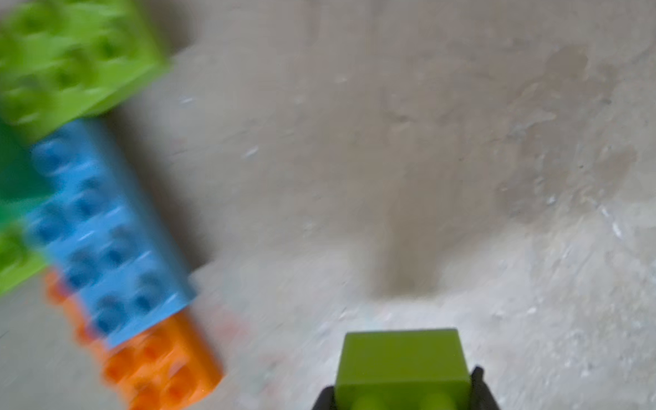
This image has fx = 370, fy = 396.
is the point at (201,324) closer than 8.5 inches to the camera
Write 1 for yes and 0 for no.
1
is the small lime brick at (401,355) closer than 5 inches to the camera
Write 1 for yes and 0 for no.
1
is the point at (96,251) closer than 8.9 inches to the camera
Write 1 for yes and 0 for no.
1
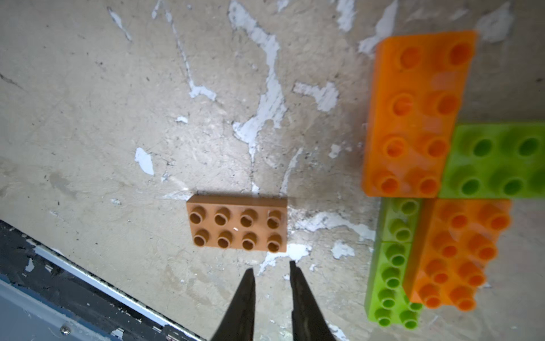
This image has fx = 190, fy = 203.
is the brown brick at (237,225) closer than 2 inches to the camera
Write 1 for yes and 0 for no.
0
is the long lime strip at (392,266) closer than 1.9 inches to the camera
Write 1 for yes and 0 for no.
0
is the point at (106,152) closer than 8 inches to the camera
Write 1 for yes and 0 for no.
1
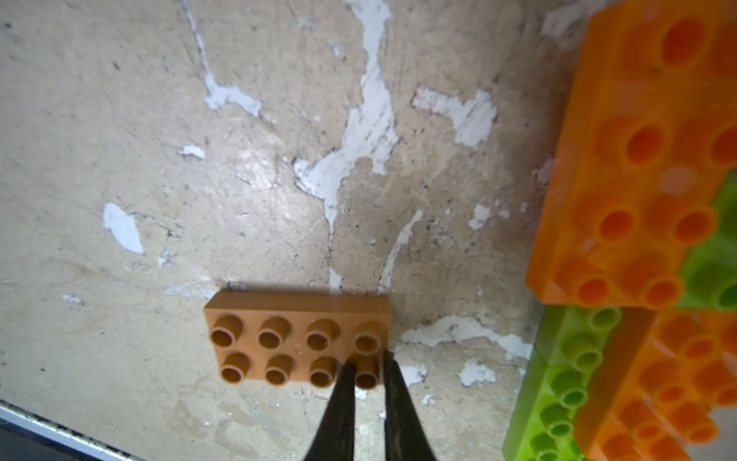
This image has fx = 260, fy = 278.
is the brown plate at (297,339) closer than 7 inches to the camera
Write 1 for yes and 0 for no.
1
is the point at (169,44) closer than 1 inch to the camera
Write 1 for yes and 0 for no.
0
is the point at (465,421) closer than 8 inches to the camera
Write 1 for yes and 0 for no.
1
